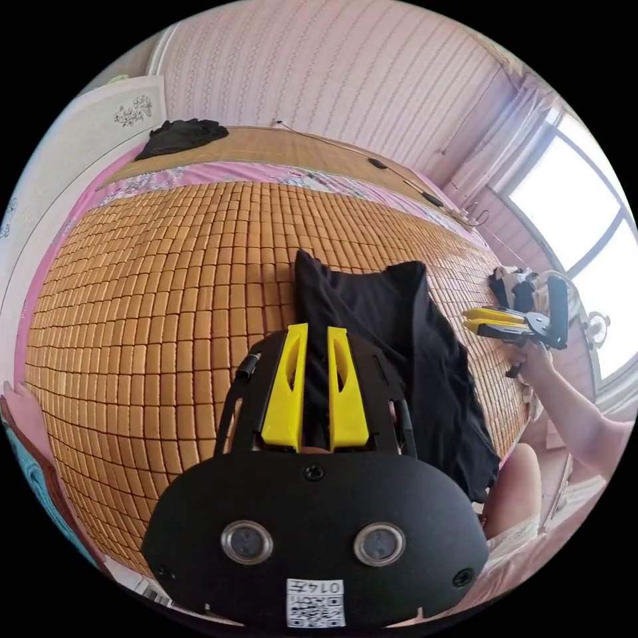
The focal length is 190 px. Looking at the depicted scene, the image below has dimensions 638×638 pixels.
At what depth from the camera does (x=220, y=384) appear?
0.632ft

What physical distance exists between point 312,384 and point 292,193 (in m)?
0.47

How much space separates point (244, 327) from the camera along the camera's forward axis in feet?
0.76

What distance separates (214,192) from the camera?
13.43 inches

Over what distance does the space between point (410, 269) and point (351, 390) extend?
1.193 feet

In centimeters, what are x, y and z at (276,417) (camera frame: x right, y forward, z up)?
(-1.8, 6.6, -3.6)

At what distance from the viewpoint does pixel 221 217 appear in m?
0.30

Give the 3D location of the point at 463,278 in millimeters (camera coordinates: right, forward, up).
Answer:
(472, 504, 157)

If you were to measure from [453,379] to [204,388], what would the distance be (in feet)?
1.25

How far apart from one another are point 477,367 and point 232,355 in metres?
0.49

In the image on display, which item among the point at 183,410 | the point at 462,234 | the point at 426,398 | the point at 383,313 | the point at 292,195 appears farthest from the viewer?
the point at 462,234

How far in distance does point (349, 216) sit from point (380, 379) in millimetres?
470

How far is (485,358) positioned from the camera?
14.35 inches

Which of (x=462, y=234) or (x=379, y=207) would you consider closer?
(x=379, y=207)

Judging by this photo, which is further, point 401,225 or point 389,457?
point 401,225

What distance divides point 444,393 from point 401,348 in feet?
0.34

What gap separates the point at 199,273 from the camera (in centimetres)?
24.1

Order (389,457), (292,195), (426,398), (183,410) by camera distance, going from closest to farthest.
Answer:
(389,457)
(183,410)
(426,398)
(292,195)

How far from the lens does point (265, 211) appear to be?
346 mm

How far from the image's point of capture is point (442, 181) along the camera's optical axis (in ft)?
4.27

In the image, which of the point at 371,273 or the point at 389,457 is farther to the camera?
the point at 371,273

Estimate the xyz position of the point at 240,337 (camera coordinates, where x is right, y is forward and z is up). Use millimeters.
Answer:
(-103, 224, -15)

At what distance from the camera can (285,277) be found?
11.12 inches
